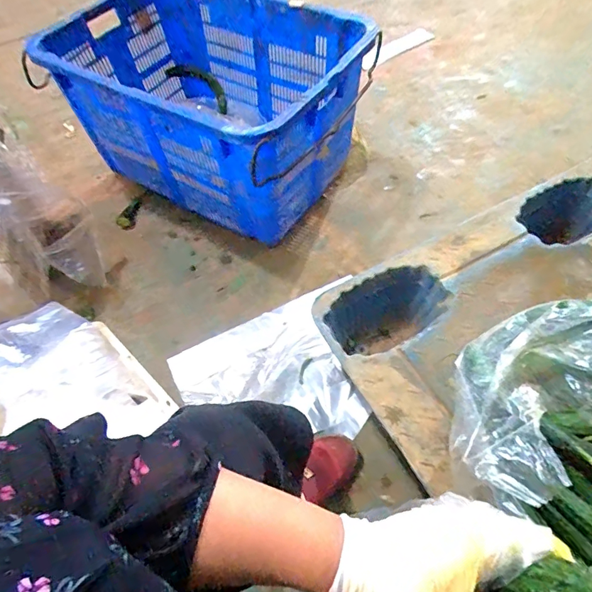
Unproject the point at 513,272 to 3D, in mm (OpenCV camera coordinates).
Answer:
(419, -45, 822)

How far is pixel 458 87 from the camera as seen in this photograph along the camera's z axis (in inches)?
58.15

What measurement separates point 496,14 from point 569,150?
2.758 ft

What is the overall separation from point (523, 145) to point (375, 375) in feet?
3.16

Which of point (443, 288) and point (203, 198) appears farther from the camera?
point (203, 198)

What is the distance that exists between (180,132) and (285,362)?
1.663 ft

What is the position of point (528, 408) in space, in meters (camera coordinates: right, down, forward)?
(0.271, 0.131, 0.499)

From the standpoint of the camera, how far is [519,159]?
1229mm

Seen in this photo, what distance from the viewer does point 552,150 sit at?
1235mm

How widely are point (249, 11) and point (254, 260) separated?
630mm

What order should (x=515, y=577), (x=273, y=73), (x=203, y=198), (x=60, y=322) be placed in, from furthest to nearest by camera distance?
(x=273, y=73) > (x=203, y=198) > (x=60, y=322) > (x=515, y=577)

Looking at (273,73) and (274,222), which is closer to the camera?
(274,222)

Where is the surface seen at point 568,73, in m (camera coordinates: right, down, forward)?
(1.018, -0.832, 1.594)

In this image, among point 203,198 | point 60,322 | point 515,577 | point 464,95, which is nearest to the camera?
point 515,577

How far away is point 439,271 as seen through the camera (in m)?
0.84

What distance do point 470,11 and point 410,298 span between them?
151.9 cm

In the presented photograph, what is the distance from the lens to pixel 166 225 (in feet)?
3.66

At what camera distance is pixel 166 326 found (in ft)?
3.32

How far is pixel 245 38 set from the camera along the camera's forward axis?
1151 millimetres

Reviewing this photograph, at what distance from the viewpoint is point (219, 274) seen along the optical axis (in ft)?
3.42

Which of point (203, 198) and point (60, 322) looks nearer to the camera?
point (60, 322)

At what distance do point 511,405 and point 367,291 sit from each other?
0.38m

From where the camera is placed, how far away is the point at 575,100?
1451 mm
